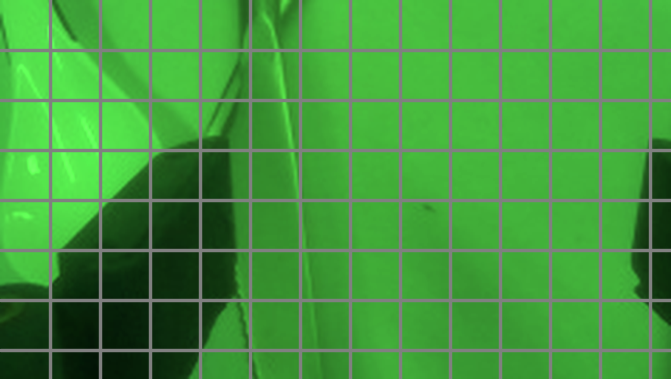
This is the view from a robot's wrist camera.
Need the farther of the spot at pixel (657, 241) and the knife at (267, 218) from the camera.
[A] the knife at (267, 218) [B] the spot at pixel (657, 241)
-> A
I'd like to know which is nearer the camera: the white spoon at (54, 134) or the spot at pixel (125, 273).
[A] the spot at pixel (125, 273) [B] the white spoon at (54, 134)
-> A
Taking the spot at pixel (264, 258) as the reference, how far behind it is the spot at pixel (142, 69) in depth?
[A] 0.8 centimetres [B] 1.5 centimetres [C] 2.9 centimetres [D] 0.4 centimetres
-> C
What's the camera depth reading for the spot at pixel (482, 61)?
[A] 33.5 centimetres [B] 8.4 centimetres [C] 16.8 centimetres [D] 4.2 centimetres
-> C
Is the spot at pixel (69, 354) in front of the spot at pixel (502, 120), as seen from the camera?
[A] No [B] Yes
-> B
